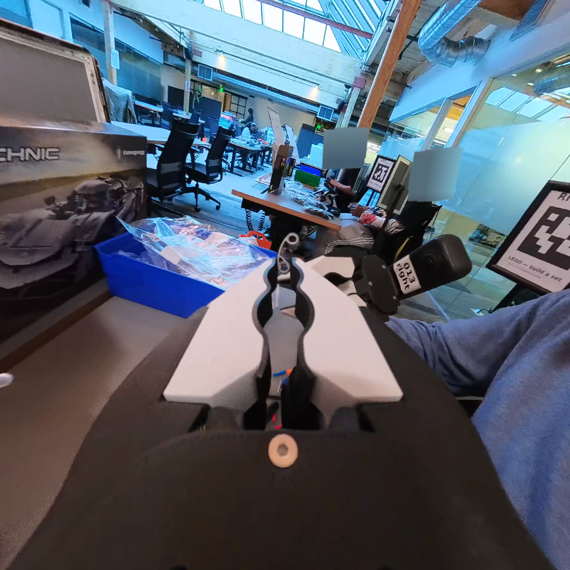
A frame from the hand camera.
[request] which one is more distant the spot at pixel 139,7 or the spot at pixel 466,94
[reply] the spot at pixel 139,7
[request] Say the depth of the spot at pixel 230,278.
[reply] 0.42 metres
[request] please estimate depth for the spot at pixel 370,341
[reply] 0.08 metres
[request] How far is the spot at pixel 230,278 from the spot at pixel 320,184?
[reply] 2.76 metres
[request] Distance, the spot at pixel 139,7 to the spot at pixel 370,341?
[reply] 8.03 metres
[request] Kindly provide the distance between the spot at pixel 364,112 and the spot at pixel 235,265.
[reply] 3.84 metres
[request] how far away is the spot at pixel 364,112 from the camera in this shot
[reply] 3.27 metres
